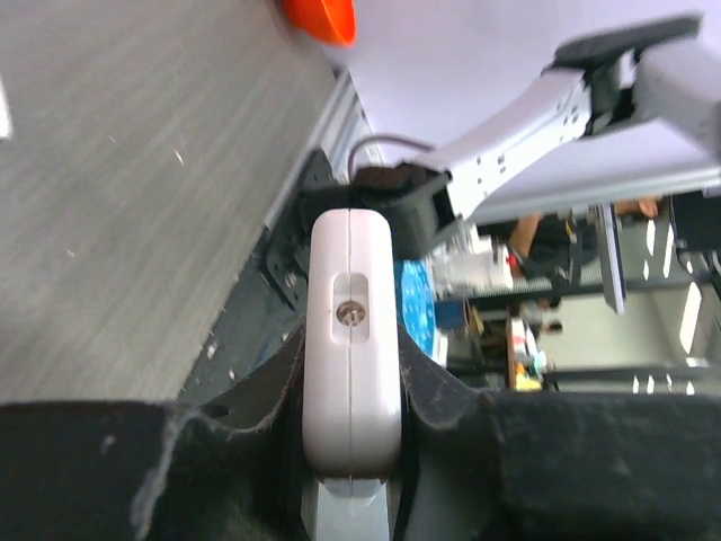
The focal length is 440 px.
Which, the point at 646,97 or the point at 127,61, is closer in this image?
the point at 127,61

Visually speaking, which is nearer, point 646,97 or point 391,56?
point 646,97

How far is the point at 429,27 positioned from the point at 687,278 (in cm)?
439.8

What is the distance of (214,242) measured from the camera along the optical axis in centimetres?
33.4

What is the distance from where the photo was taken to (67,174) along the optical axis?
230 mm

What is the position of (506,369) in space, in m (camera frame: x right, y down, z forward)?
(1.098, 0.729, 3.343)

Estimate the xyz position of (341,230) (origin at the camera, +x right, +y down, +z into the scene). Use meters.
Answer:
(-0.004, -0.008, 0.088)

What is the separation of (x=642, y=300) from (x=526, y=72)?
416.5 centimetres

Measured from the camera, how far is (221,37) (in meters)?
0.372

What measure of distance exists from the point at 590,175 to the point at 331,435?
751mm

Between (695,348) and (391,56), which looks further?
(695,348)

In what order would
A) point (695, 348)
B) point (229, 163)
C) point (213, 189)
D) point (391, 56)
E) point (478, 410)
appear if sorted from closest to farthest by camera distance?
point (478, 410) → point (213, 189) → point (229, 163) → point (391, 56) → point (695, 348)

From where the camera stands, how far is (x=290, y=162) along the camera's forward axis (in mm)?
459

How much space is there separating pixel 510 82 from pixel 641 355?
4.042 m

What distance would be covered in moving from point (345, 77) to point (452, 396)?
63.6cm

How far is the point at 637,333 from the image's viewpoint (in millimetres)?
3923

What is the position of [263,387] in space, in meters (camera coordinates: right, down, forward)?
(-0.018, 0.021, 0.081)

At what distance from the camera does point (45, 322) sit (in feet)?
0.692

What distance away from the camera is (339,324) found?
7.7 cm

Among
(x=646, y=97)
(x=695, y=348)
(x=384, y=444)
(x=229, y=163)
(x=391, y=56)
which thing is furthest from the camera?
(x=695, y=348)

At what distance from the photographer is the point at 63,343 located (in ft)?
0.716

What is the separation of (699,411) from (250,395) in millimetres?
65

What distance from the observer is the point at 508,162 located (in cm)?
42.4
